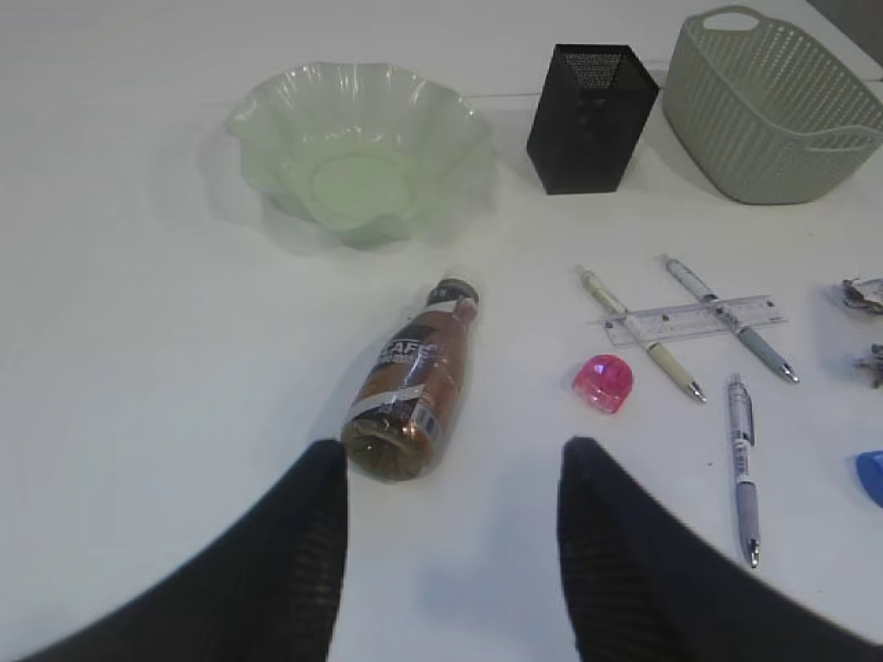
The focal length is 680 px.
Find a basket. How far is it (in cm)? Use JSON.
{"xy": [780, 151], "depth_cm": 60.1}
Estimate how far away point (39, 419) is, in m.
0.417
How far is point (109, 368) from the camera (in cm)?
44.6
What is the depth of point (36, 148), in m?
0.568
